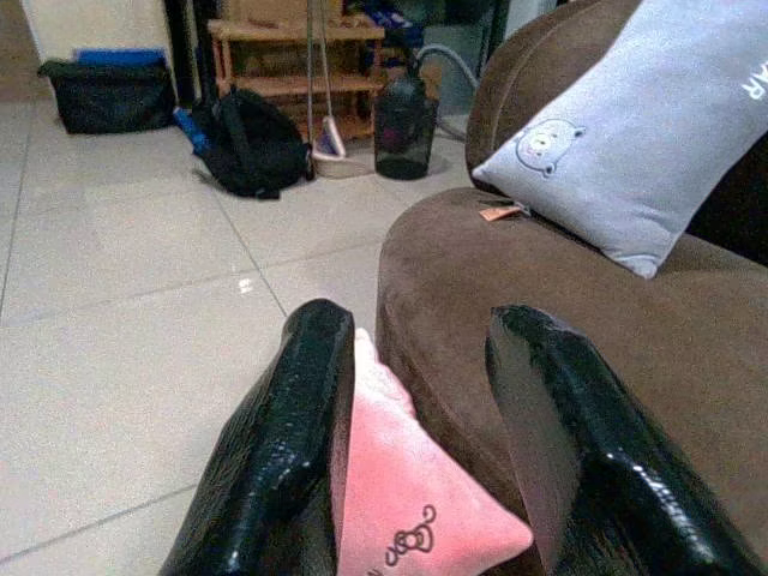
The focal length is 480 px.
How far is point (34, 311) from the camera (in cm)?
109.3
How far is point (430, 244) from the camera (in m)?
0.635
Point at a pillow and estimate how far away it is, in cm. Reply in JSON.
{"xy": [622, 156], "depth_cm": 56.5}
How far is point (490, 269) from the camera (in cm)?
57.1
